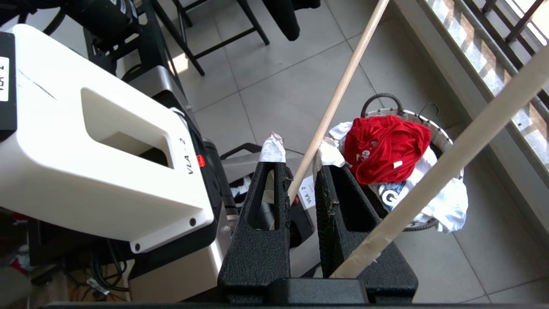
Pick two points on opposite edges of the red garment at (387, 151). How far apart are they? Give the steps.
Real size ~ 20.1 cm
Edges: (385, 116), (390, 182)
Size in pixels = sqrt((390 - 385)**2 + (182 - 116)**2) = 66 px
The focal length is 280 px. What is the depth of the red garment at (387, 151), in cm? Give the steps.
Distance from the camera = focal length * real size / size in pixels = 280 * 20.1 / 66 = 85.3 cm
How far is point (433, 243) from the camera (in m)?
1.093
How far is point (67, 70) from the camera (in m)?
0.274
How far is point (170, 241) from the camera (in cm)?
40.8
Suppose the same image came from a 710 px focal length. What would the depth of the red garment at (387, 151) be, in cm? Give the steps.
Distance from the camera = focal length * real size / size in pixels = 710 * 20.1 / 66 = 216.2 cm
